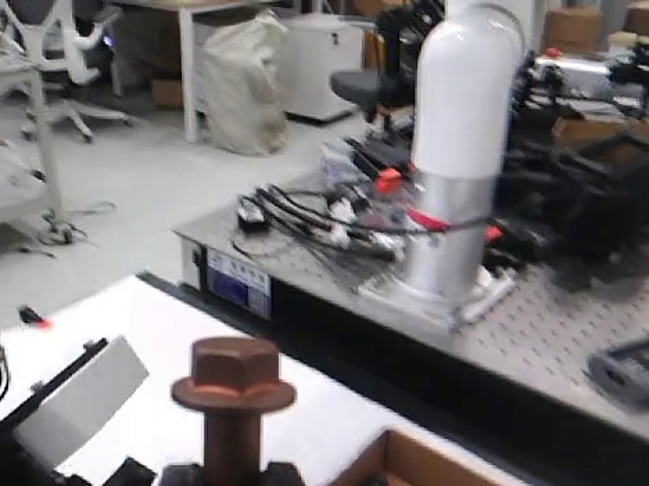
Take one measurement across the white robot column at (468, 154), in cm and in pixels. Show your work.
Physical size ~ 9.5 cm
Opposite edges: (414, 144), (501, 161)
Apparent size = sqrt((501 - 414)**2 + (161 - 144)**2) = 89 px
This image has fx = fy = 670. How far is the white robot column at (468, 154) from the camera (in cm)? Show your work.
Distance from the camera = focal length * physical size / apparent size = 670 * 9.5 / 89 = 71.5 cm
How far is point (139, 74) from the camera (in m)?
4.561
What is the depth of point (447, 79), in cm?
69.6
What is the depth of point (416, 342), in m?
0.761
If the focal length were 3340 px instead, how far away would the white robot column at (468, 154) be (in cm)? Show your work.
Distance from the camera = focal length * physical size / apparent size = 3340 * 9.5 / 89 = 356.5 cm
